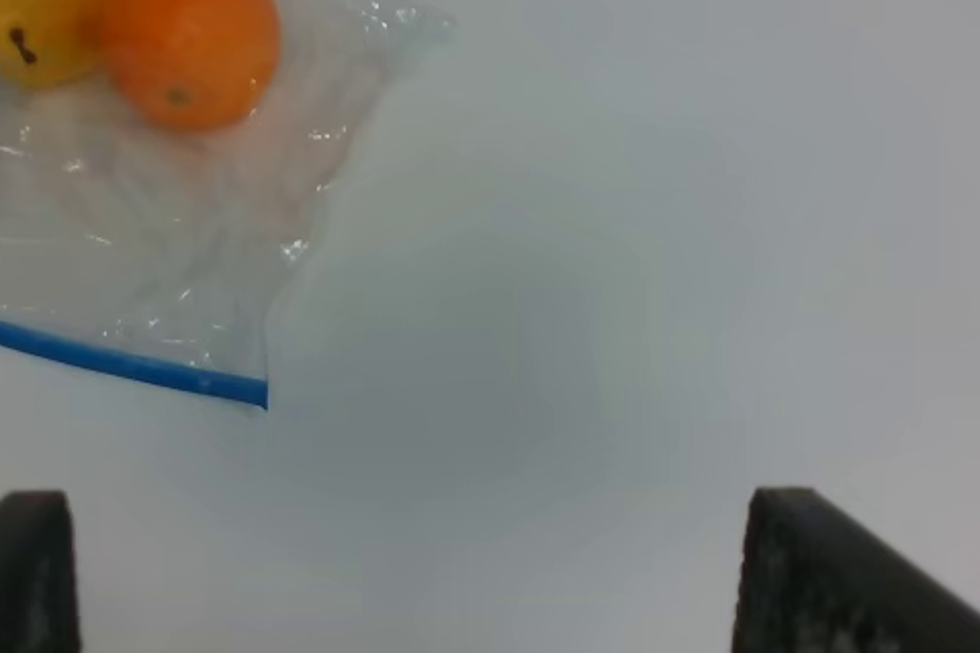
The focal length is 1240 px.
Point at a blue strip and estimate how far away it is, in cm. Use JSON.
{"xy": [101, 359], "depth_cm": 46.0}
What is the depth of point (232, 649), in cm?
38.5
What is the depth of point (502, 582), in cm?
39.4
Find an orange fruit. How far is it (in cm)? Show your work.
Position in the image: (191, 21)
Opposite edges: (101, 33), (279, 33)
Span in pixels = 279 - 101 = 178 px
Real span ≈ 7.2 cm
Depth = focal length · real span / span in pixels = 1240 · 7.2 / 178 = 50.2 cm
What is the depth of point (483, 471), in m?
0.42
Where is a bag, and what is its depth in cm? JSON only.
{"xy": [82, 185], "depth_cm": 52.1}
